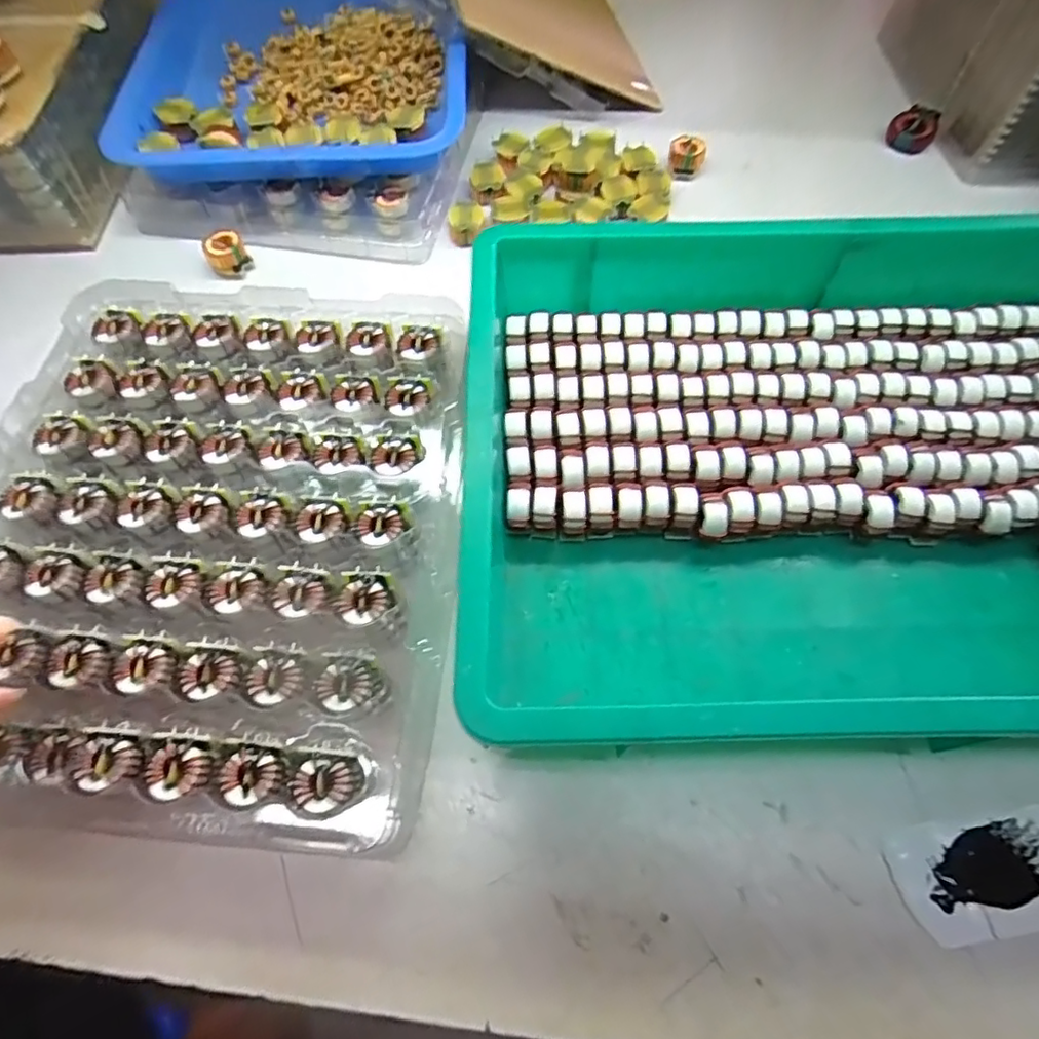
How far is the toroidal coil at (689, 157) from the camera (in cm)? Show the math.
Opposite edges: (687, 134), (687, 180)
True size ≈ 3.7 cm
Size in the image = 180 - 134 = 46 px
Focal length ≈ 610 px
Distance from the camera = focal length · true size / size in the image = 610 · 3.7 / 46 = 49.1 cm
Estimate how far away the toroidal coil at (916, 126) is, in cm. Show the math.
Opposite edges: (921, 105), (903, 154)
True size ≈ 4.3 cm
Size in the image = √((921 - 903)² + (154 - 105)²) = 52 px
Distance from the camera = focal length · true size / size in the image = 610 · 4.3 / 52 = 50.4 cm
